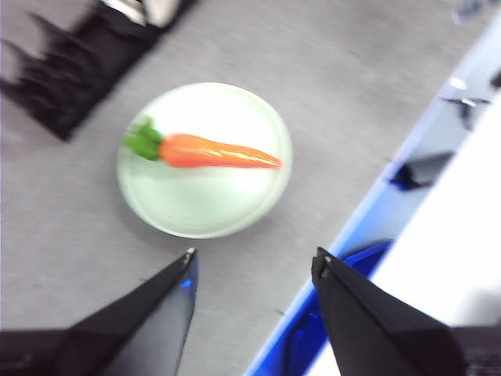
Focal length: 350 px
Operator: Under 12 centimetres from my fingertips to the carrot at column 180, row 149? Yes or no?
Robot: No
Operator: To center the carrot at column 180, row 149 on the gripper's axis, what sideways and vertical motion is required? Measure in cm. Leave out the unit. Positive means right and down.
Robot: [-8.7, 2.9]
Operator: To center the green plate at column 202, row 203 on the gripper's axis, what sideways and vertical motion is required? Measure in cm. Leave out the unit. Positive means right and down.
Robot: [-6.4, 9.3]
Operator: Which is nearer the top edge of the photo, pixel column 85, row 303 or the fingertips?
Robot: The fingertips
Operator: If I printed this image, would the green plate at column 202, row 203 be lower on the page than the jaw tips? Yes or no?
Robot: No
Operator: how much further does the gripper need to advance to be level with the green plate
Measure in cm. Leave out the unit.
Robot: 27.6
